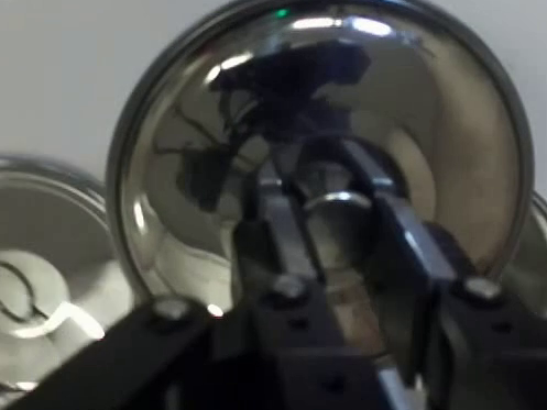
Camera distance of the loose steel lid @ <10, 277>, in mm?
roughly 285 millimetres
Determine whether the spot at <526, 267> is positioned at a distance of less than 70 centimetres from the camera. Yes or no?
yes
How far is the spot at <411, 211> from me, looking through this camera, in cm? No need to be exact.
roughly 16 centimetres
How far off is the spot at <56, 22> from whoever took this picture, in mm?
roughly 252 millimetres
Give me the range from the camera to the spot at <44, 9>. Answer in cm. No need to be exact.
roughly 25 centimetres
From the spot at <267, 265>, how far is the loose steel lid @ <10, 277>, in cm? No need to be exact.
roughly 16 centimetres
